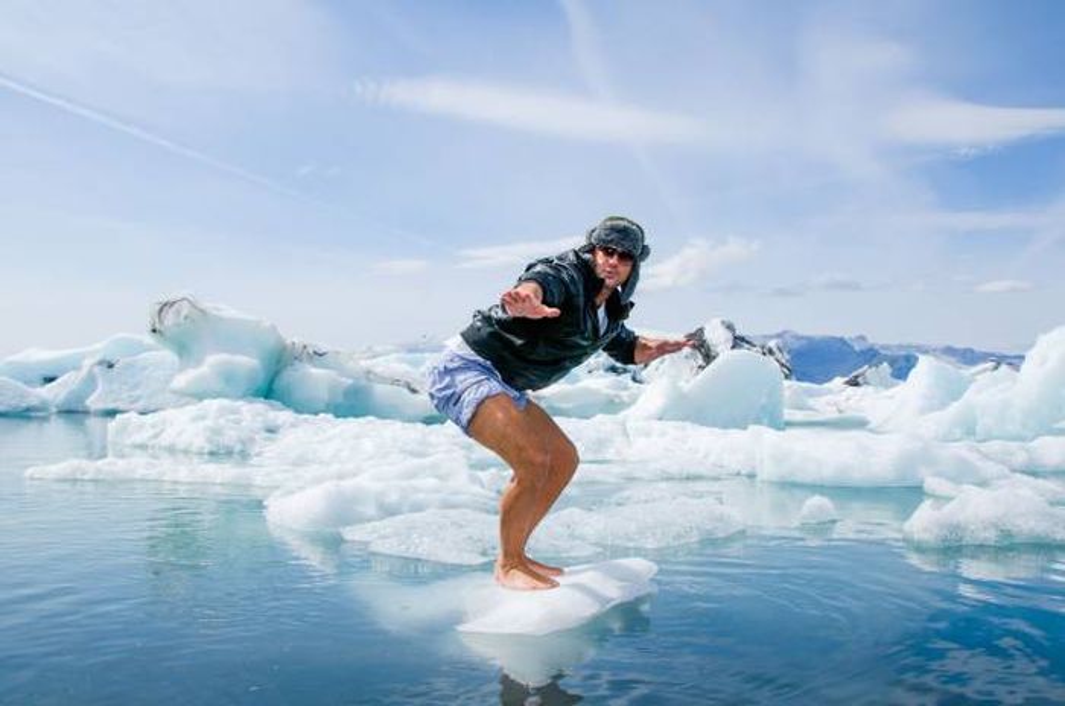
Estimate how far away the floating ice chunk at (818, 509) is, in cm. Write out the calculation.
Opposite edges: (798, 511), (837, 511)
Actual size ≈ 26.9 cm
Size in pixels = 837 - 798 = 39 px
Focal length ≈ 880 px
Distance from the camera = focal length · actual size / size in pixels = 880 · 26.9 / 39 = 607.0 cm
